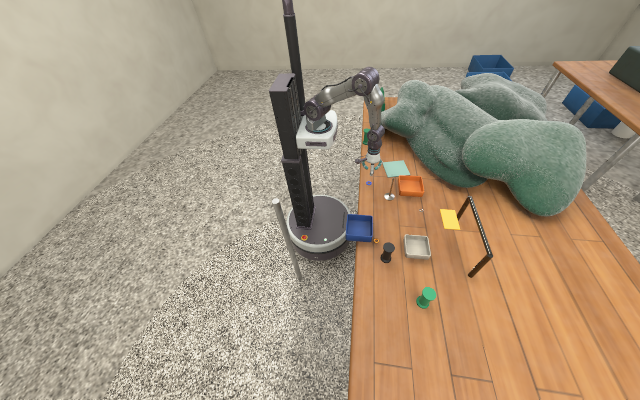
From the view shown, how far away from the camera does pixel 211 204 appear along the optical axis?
7.790 ft

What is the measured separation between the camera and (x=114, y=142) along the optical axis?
9.326 ft

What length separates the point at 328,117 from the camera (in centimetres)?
130.5

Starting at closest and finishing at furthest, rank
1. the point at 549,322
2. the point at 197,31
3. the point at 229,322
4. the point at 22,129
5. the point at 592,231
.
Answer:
the point at 549,322
the point at 592,231
the point at 229,322
the point at 22,129
the point at 197,31

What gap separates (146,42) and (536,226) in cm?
448.2

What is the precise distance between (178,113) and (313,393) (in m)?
3.982

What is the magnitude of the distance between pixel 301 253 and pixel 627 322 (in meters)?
1.589

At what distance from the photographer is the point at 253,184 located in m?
2.523

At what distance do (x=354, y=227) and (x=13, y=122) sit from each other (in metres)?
2.974

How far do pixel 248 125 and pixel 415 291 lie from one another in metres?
3.069

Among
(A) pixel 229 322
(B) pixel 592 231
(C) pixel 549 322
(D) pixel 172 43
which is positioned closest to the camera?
(C) pixel 549 322

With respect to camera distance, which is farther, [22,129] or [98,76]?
[98,76]

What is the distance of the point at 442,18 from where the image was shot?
3.643 m

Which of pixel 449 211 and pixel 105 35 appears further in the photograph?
pixel 105 35

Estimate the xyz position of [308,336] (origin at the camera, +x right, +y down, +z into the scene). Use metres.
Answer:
(-0.075, 0.887, 1.550)

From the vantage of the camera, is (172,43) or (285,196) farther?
(172,43)

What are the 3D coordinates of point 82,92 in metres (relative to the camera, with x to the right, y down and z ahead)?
(-2.471, -1.119, 2.484)

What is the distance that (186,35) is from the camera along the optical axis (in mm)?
3872

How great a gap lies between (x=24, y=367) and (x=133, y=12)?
12.218 feet

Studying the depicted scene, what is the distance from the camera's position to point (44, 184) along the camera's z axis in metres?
2.229

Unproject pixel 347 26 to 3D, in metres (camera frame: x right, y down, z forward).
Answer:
(0.448, -2.829, 3.892)

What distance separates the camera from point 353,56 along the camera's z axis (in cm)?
420.9

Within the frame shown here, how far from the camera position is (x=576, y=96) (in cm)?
293.1
